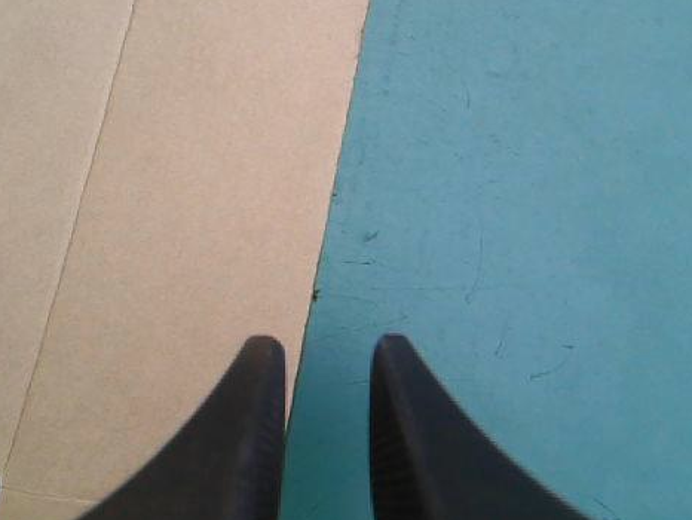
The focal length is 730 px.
Taking depth into account, the spot at (48, 247) and the spot at (306, 128) are 11.5 centimetres apart.
In this image, the depth of the spot at (254, 323) is roughly 29.2 centimetres.
The spot at (48, 247) is at a depth of 28.8 centimetres.
The spot at (66, 168) has a depth from the camera of 29.4 centimetres.
The camera is separated from the spot at (6, 486) by 27.4 centimetres.
